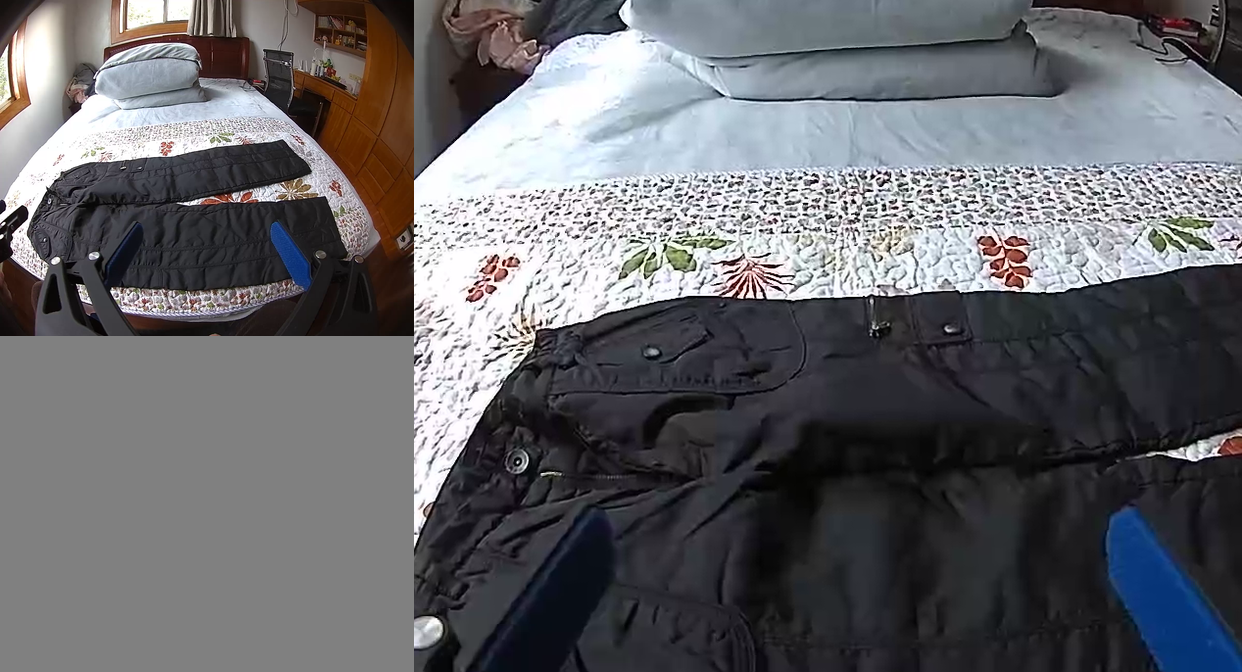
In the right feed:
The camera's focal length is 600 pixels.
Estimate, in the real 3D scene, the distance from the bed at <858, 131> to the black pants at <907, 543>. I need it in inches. The distance is about 27.9in.
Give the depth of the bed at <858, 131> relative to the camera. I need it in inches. Around 35.6in.
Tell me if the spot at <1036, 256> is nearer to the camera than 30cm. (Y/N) N
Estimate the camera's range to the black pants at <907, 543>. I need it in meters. 0.355m.
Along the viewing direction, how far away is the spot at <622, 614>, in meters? I'd estimate 0.306m.
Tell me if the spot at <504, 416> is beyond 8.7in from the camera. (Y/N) Y
